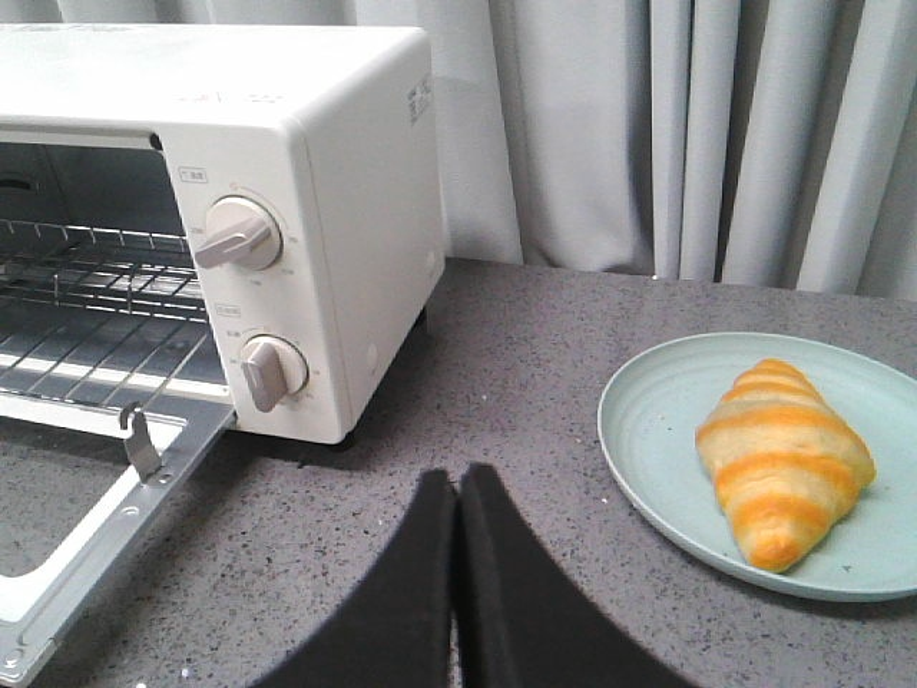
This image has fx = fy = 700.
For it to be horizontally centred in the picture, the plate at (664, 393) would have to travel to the left.
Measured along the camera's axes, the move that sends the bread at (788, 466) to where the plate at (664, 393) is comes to 2.8 centimetres left, 2.5 centimetres up and 11.3 centimetres forward.
